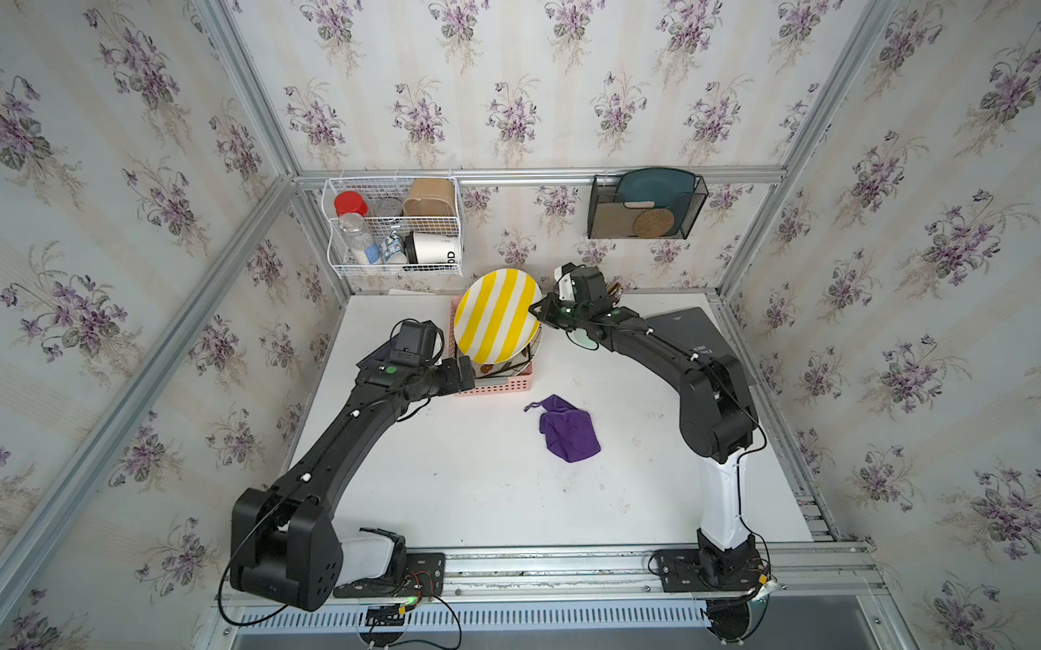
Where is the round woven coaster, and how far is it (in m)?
(649, 223), 0.991 m
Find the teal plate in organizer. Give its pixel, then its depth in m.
(641, 188), 0.939 m
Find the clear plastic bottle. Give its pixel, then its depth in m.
(355, 235), 0.876 m
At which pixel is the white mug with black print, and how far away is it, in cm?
(419, 247), 95.3 cm
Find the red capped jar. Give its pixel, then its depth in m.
(345, 202), 0.933 m
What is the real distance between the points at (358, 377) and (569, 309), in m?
0.435
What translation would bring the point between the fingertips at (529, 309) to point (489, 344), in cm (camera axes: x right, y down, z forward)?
-9.6, 8.6, 2.3
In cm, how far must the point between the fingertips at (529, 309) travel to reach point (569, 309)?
14.1
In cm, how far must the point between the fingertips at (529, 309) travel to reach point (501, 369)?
16.5
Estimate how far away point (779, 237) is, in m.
1.027
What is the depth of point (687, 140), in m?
0.933
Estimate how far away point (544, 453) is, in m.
0.903
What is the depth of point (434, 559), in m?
0.758
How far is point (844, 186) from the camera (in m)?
0.830
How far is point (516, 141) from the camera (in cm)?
93.9
